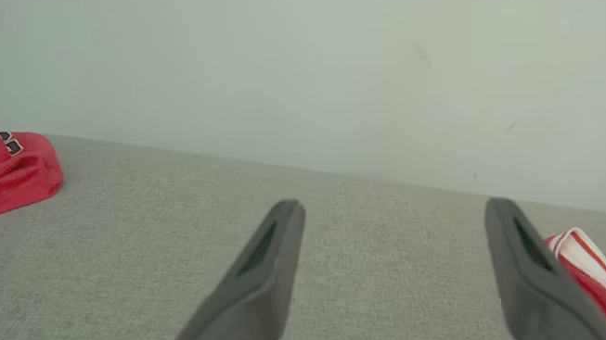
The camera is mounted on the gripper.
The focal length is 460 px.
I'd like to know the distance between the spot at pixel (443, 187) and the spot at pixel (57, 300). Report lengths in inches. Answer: It comes to 22.5 inches.
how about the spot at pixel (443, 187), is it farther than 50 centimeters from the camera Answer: yes
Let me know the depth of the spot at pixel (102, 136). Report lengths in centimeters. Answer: 70.4 centimeters or so.
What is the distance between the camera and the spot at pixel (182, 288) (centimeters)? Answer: Looks like 26.9 centimeters.
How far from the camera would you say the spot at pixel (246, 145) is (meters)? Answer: Looks like 0.695 meters.
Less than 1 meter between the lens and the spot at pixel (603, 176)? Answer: yes
